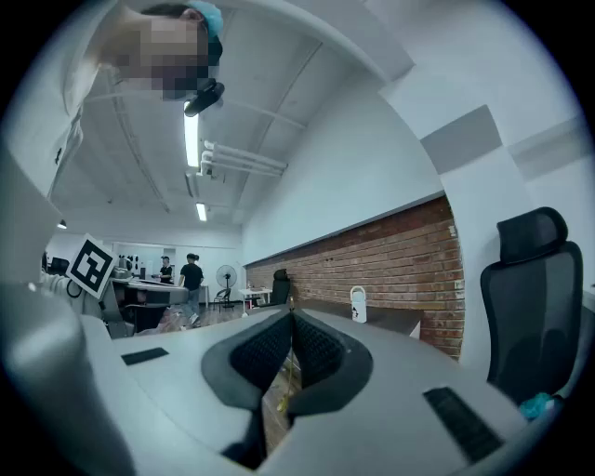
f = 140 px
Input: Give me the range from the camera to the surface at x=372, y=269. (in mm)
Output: It's 1022 mm away.
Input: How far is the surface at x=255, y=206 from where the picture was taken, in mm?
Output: 3823 mm, roughly.
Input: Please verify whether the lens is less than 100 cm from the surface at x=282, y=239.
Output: No.
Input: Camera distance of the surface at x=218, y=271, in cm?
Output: The depth is 437 cm.
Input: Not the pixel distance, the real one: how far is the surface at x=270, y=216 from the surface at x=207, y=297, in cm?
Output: Somewhere around 379 cm.
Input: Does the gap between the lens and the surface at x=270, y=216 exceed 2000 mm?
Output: Yes.
